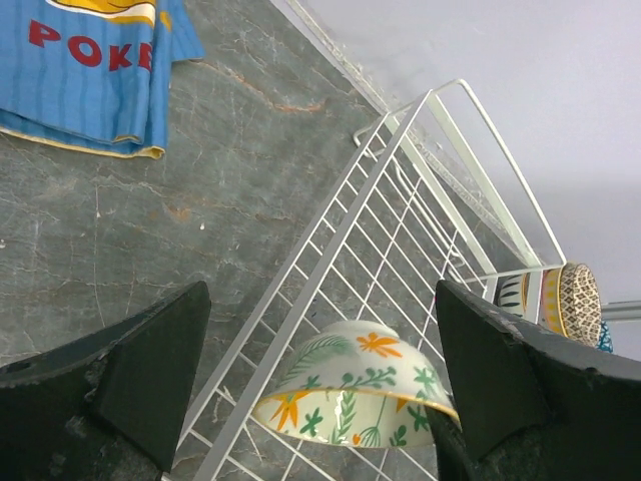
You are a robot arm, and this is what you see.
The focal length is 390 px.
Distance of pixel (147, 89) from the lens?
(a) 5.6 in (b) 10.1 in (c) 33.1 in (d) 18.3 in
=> (b) 10.1 in
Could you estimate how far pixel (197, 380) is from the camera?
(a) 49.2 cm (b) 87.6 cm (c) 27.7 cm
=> (c) 27.7 cm
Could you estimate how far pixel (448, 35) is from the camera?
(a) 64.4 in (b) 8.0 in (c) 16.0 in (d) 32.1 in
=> (c) 16.0 in
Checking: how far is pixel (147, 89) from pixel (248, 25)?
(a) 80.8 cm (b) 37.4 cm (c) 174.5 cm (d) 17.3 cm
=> (d) 17.3 cm
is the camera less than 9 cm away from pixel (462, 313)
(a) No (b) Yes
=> (a) No
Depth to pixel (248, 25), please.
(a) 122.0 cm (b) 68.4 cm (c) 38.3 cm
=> (c) 38.3 cm
